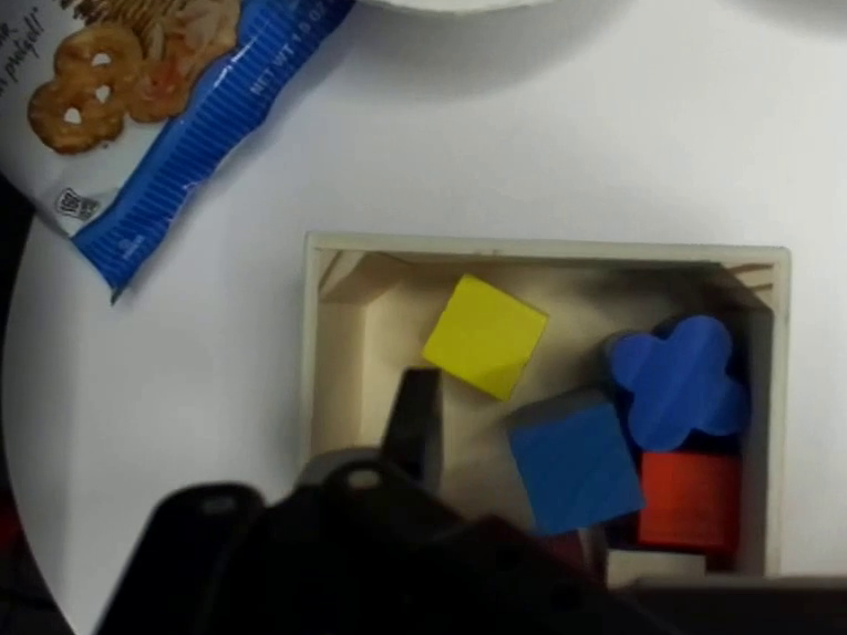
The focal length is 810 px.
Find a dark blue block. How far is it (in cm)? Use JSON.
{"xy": [567, 434], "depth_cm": 21.6}
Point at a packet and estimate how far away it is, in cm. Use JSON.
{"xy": [148, 22], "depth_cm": 26.6}
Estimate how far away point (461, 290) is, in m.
0.248
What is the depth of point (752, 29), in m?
0.276
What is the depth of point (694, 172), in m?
0.277
